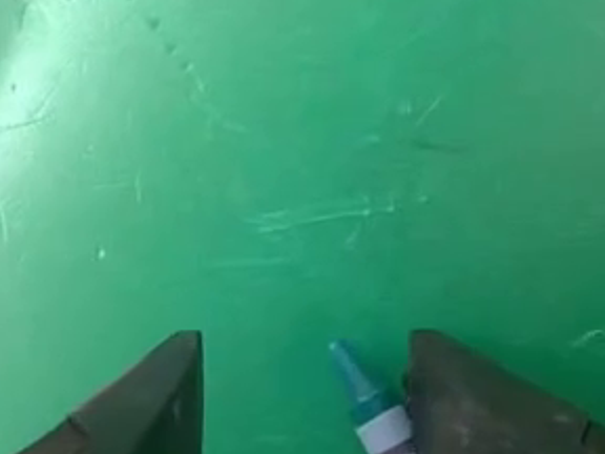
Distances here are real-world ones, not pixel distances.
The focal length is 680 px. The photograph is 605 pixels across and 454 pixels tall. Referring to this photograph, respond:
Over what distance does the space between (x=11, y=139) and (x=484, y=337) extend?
0.358 feet

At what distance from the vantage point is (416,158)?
0.11m

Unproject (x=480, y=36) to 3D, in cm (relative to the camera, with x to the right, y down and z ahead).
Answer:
(2.7, -2.9, 10.7)

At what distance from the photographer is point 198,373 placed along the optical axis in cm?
9.5

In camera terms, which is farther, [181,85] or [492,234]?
[181,85]

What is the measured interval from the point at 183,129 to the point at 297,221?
3.0 cm

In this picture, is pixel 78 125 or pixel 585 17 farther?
pixel 78 125

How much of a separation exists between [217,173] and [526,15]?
58 mm

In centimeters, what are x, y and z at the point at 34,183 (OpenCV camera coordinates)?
(-5.9, -1.0, 14.6)

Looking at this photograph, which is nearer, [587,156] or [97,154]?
[587,156]

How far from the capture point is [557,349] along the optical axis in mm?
102

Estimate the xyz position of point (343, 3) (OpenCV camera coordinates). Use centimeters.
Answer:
(0.7, -3.8, 11.7)

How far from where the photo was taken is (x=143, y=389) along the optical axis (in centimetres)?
8.0

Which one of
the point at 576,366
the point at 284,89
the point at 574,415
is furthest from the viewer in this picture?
the point at 284,89

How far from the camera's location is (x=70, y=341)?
14.1cm

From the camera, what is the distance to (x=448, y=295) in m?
0.11

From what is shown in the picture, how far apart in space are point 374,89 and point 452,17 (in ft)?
0.05

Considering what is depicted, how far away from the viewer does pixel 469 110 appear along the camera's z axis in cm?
10.8

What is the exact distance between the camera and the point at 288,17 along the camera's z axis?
4.76 inches

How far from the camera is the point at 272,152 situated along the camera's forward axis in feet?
0.40

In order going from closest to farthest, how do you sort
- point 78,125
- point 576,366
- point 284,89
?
1. point 576,366
2. point 284,89
3. point 78,125

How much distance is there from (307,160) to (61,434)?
66 millimetres
